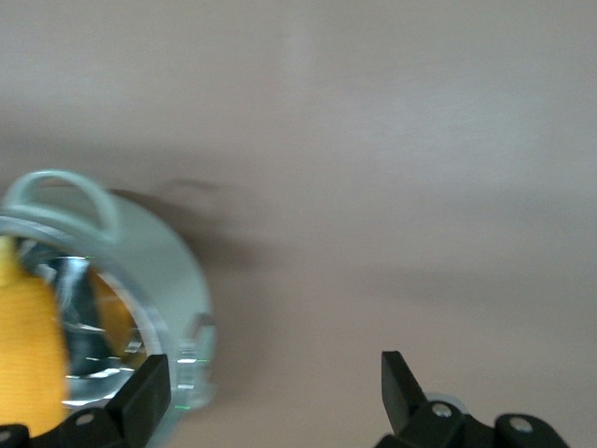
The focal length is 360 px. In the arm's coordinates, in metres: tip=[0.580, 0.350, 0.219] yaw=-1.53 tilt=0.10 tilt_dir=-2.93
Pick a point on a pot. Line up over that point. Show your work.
Pot: pixel (176, 308)
Where the gripper would land: (284, 239)
Gap right in the picture ≈ -0.083 m
Gap up in the picture ≈ -0.029 m
Picture right, in the arm's axes = (cos(yaw), sin(yaw)) = (cos(-1.53), sin(-1.53)) = (0.041, -0.999)
Picture up, in the arm's axes = (-sin(yaw), cos(yaw)) = (0.999, 0.041)
Move = gap right * picture right + gap up * picture up = -0.083 * (0.041, -0.999) + (-0.029) * (0.999, 0.041) = (-0.032, 0.082) m
New position = tip + move = (0.580, 0.350) + (-0.032, 0.082) = (0.548, 0.432) m
Length of the move = sqrt((-0.032)^2 + 0.082^2) = 0.088 m
Already lined up (within 0.02 m)? 0.088 >= 0.02, so no
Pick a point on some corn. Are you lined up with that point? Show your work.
Corn: pixel (34, 346)
Where the gripper would land: (284, 239)
Gap right in the picture ≈ -0.174 m
Gap up in the picture ≈ -0.041 m
Picture right, in the arm's axes = (cos(yaw), sin(yaw)) = (cos(-1.53), sin(-1.53)) = (0.041, -0.999)
Picture up, in the arm's axes = (-sin(yaw), cos(yaw)) = (0.999, 0.041)
Move = gap right * picture right + gap up * picture up = -0.174 * (0.041, -0.999) + (-0.041) * (0.999, 0.041) = (-0.048, 0.172) m
New position = tip + move = (0.580, 0.350) + (-0.048, 0.172) = (0.532, 0.522) m
Length of the move = sqrt((-0.048)^2 + 0.172^2) = 0.179 m
Lined up (within 0.02 m)? 0.179 >= 0.02, so no
